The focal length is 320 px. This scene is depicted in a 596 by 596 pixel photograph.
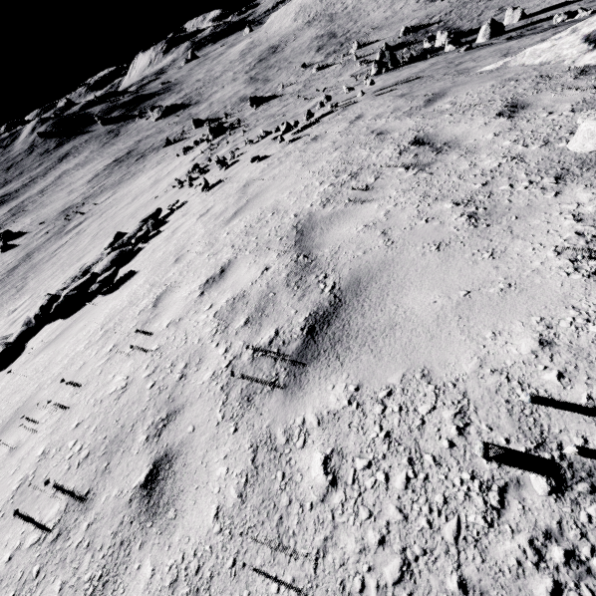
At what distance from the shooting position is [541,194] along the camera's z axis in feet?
7.89

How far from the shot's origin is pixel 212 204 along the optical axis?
7.70 metres

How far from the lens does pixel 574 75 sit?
414 centimetres

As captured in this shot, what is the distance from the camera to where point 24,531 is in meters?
2.03

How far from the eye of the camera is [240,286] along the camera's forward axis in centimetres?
333

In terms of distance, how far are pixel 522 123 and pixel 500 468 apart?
3.81 m

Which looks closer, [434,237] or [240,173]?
[434,237]

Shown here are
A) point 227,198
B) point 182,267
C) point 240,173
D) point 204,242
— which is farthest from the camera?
point 240,173

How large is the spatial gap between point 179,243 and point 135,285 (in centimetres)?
123

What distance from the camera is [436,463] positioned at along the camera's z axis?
1321mm

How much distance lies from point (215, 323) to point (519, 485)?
2450mm

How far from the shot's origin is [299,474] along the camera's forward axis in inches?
60.3

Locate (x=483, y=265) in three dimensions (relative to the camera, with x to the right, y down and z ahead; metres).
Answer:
(1.18, -0.20, 2.06)

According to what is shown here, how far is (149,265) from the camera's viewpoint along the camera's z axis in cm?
634

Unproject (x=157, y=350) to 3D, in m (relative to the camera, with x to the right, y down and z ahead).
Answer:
(-1.38, 0.51, 3.08)

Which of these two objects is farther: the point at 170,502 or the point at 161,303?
the point at 161,303

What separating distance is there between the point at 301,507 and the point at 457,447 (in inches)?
28.6

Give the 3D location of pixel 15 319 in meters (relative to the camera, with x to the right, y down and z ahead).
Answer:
(-14.29, 1.08, 15.73)

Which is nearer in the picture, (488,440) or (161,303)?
(488,440)

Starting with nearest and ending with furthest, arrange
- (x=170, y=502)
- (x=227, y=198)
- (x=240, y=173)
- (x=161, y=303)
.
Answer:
(x=170, y=502) → (x=161, y=303) → (x=227, y=198) → (x=240, y=173)

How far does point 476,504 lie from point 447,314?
3.26ft

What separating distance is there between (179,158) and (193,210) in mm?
28404

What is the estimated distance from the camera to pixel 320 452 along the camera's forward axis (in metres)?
1.57
